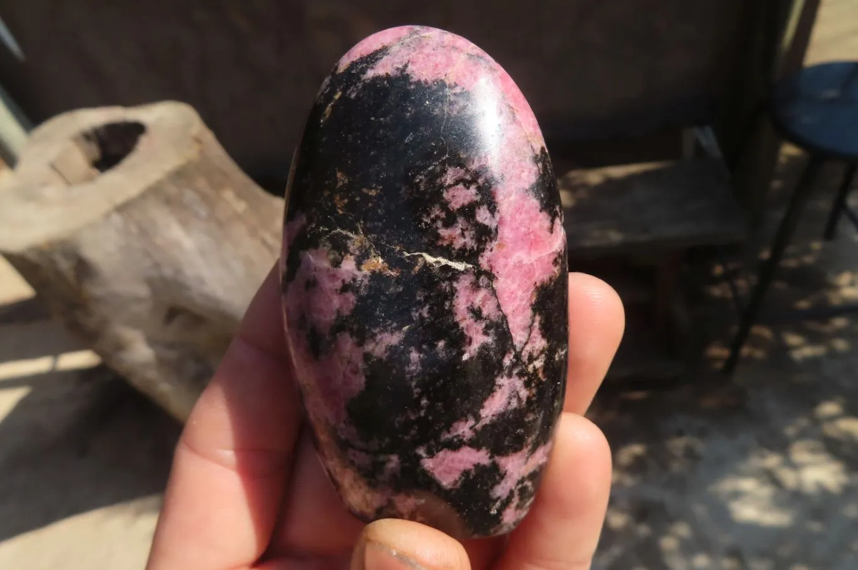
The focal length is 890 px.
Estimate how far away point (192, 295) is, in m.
1.483
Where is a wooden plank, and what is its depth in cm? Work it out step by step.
Position in the image: (650, 208)
Opposite edges: (564, 211), (738, 204)
Apparent size = sqrt((738 - 564)**2 + (211 - 204)**2) = 174 px
True size ~ 33.7 cm
Distance = focal length * true size / apparent size = 890 * 33.7 / 174 = 172.4 cm
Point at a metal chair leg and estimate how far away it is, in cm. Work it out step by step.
Position in the image: (773, 258)
Opposite edges: (725, 373), (816, 155)
Apparent size = sqrt((816 - 725)**2 + (373 - 155)**2) = 236 px
True size ~ 44.4 cm
Distance = focal length * true size / apparent size = 890 * 44.4 / 236 = 167.4 cm
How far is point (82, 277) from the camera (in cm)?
139.4
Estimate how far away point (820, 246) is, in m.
2.161
